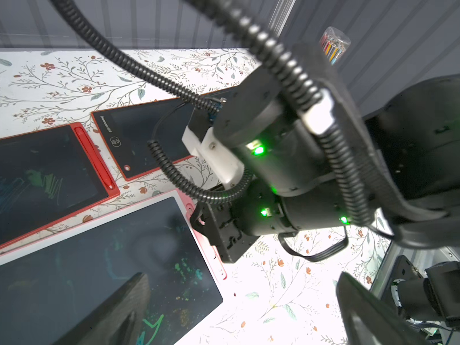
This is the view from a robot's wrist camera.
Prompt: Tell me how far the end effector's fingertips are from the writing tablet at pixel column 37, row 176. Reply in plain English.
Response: Around 12.6 inches to the writing tablet at pixel column 37, row 176.

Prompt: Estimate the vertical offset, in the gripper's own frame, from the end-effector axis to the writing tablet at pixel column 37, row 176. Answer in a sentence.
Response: The TCP, moving up or down in the end effector's frame to center on the writing tablet at pixel column 37, row 176, needs to go 1.3 inches down.

